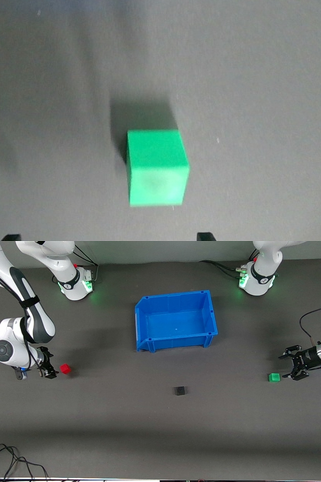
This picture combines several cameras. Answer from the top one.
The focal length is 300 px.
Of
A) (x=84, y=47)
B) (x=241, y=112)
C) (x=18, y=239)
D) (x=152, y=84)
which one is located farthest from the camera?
(x=241, y=112)

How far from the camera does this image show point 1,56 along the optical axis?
5.99 inches

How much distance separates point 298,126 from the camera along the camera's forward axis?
0.216 metres

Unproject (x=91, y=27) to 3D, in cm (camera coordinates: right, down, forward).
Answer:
(-3.6, -4.7, 15.2)

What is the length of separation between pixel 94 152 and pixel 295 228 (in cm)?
22.0

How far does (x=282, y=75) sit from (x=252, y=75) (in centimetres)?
1.9

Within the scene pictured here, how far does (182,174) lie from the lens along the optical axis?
0.581ft

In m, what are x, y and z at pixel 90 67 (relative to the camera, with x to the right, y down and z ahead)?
(-0.039, -0.029, 0.165)

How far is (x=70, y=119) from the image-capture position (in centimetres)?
18.3

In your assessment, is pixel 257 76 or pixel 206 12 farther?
pixel 257 76

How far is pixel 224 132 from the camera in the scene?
0.210 m

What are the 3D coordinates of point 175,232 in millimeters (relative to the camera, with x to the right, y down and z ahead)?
(14, 105, 276)

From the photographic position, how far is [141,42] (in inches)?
6.35

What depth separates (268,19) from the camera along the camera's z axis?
0.543 ft

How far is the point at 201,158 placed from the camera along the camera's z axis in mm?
221

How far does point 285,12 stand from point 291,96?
56mm

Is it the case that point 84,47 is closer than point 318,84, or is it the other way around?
point 84,47

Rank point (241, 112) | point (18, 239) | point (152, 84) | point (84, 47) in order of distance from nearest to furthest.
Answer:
point (18, 239) < point (84, 47) < point (152, 84) < point (241, 112)

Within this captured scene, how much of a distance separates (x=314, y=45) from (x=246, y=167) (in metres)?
0.098

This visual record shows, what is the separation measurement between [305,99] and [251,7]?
0.077 m

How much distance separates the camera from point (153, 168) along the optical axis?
0.564 ft

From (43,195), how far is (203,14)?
17.0cm

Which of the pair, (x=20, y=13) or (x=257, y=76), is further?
(x=257, y=76)
